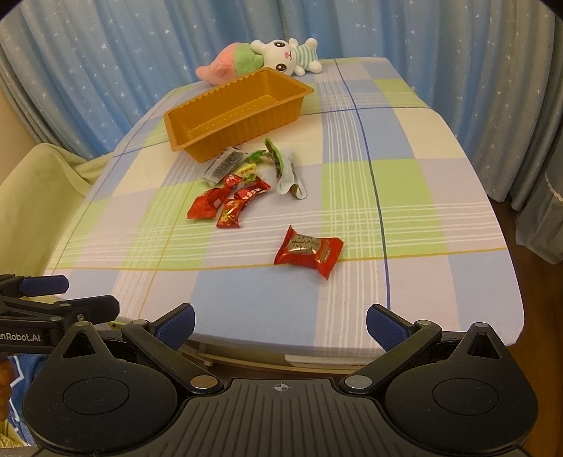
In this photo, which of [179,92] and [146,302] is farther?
[179,92]

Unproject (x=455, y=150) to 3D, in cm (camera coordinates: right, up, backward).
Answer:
(29.2, 15.5, -35.0)

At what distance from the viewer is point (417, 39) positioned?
0.645 m

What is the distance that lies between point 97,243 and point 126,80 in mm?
886

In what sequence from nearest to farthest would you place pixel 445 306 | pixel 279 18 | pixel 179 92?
pixel 445 306 < pixel 279 18 < pixel 179 92

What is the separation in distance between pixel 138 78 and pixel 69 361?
1216mm

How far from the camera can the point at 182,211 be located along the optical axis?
0.393 m

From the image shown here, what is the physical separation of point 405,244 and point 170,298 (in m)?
0.289

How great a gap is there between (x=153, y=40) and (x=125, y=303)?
3.225 ft

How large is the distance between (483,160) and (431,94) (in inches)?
20.10

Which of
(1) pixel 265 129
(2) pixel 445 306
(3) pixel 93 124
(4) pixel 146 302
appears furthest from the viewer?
(3) pixel 93 124

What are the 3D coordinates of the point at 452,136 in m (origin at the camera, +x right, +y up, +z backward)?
(0.309, 0.192, -0.371)

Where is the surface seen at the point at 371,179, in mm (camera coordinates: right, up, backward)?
(127, 90, -348)

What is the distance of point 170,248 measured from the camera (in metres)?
0.353

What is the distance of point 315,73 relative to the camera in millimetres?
625

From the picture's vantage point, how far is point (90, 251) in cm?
39.4

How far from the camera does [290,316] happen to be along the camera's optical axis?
26.2 cm

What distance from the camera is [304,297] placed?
0.889 feet

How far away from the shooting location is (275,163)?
1.215ft

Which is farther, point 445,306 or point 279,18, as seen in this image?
point 279,18

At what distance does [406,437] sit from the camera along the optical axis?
1.45 inches

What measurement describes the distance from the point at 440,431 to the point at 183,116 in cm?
64.3

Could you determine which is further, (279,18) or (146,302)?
(279,18)
